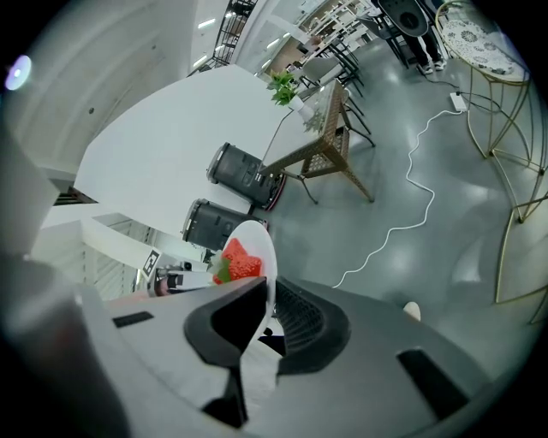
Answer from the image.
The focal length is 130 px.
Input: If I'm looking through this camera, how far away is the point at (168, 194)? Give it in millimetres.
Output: Roughly 1700mm.
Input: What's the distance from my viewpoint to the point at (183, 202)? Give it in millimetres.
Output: Roughly 1821mm.
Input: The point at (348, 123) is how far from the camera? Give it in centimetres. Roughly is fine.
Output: Roughly 75cm.
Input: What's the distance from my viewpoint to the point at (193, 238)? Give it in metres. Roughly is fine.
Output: Roughly 1.41m.
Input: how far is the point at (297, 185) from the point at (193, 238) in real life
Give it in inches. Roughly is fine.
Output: Roughly 57in.
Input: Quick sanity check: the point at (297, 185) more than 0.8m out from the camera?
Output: Yes.
